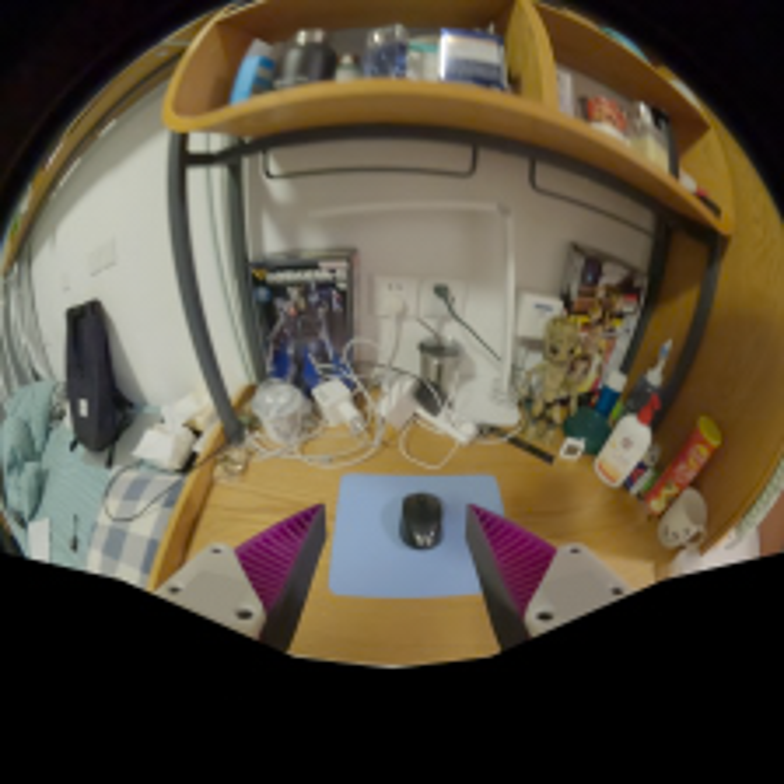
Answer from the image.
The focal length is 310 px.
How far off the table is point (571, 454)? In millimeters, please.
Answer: About 0 mm.
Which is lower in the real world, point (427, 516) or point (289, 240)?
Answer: Point (427, 516).
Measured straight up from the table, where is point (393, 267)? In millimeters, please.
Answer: About 266 mm.
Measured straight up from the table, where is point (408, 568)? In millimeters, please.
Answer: About 0 mm.
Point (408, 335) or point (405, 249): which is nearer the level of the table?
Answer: Point (408, 335).
